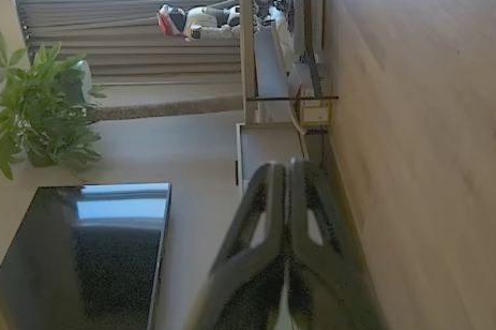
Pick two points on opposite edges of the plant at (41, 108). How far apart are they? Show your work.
Real size ≈ 78.5 cm
Endpoints: (41, 45), (41, 166)
Apparent size = 166 - 45 = 121 px
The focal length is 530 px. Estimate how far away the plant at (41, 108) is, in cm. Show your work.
Distance = focal length · real size / apparent size = 530 · 78.5 / 121 = 343.8 cm
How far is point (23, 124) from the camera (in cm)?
334.2
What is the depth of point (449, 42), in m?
1.215
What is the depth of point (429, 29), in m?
1.342
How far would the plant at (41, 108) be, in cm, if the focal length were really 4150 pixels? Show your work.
Distance = focal length · real size / apparent size = 4150 · 78.5 / 121 = 2692.4 cm
